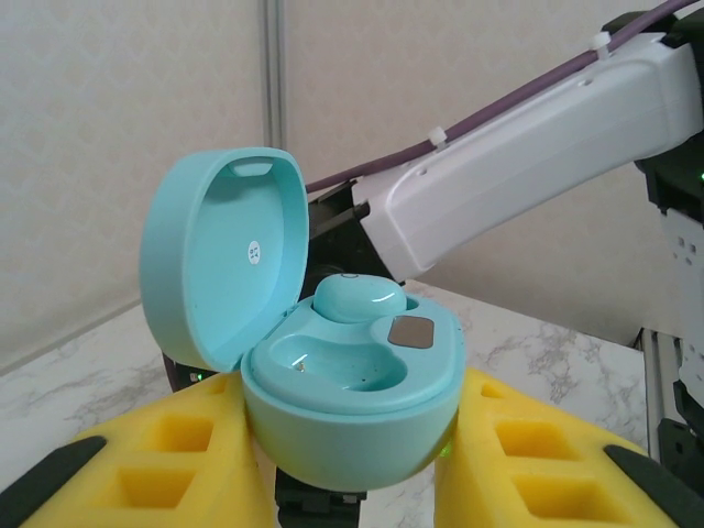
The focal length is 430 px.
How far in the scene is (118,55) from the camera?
58.0 cm

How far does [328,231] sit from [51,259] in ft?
1.710

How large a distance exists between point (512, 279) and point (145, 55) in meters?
0.694

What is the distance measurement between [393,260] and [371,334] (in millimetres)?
167

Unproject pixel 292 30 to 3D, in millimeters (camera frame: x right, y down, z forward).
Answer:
(-107, -440, 809)

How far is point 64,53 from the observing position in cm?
52.1

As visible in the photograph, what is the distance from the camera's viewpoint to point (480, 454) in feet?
0.198

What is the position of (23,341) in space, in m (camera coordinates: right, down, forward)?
(-0.443, 0.106, 0.581)

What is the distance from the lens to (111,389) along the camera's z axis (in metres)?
0.523

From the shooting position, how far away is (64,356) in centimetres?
57.0

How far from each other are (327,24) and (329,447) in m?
0.841

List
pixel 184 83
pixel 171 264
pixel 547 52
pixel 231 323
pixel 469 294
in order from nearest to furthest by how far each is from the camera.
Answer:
1. pixel 171 264
2. pixel 231 323
3. pixel 547 52
4. pixel 184 83
5. pixel 469 294

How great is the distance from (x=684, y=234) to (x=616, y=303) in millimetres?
482

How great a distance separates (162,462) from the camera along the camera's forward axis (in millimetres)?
58

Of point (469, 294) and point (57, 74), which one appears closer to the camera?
point (57, 74)

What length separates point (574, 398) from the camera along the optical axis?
54.7 cm

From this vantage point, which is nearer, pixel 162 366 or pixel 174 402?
pixel 174 402

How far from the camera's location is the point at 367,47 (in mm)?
750

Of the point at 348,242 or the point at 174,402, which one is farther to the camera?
the point at 348,242

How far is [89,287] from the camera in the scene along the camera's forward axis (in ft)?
2.115

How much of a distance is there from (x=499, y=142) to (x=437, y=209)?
48 mm

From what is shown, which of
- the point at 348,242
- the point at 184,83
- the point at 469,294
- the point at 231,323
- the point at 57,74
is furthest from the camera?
the point at 469,294

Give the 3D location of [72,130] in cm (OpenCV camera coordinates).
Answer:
(-35.9, -17.3, 55.4)
